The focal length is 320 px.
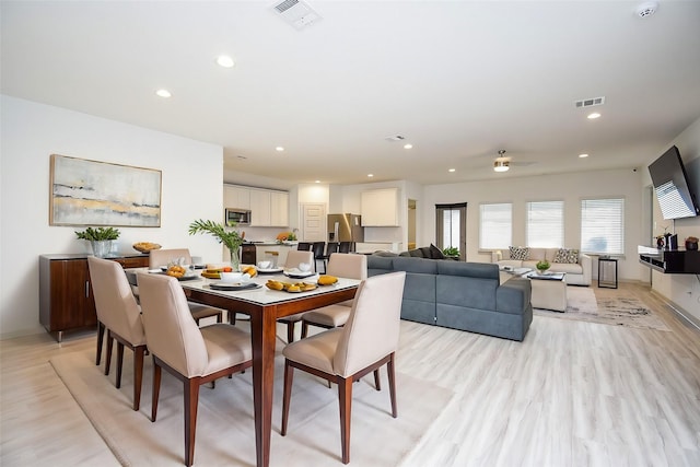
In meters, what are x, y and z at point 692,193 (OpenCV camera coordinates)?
(4.39, -0.52, 4.05)

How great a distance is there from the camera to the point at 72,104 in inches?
136

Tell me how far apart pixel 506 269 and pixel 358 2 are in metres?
4.95

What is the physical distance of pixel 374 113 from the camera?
3693 millimetres

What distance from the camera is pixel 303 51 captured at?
7.97 feet

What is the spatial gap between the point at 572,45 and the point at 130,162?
4.85m

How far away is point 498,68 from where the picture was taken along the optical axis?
2.64 m

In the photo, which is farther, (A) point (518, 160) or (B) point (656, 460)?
(A) point (518, 160)

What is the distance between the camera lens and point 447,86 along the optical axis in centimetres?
299

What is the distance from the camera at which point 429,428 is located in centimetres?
191

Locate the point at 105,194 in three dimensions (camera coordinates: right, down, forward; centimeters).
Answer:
(-302, -49, 392)

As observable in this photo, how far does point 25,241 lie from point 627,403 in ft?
18.5

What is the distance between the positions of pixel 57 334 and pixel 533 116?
5.81m

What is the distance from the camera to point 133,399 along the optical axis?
216 cm

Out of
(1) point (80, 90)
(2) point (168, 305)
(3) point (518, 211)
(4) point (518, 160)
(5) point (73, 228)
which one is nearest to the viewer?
(2) point (168, 305)

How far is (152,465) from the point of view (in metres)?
1.60

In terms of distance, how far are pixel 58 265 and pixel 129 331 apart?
1.88 m

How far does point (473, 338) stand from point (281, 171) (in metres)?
5.33

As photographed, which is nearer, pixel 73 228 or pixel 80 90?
pixel 80 90

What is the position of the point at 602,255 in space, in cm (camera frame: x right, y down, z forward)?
(573, 50, 720)

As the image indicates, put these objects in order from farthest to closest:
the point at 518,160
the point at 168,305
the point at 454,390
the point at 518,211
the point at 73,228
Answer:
the point at 518,211, the point at 518,160, the point at 73,228, the point at 454,390, the point at 168,305

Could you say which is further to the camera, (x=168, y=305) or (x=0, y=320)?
(x=0, y=320)

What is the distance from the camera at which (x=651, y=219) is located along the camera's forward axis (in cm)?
655
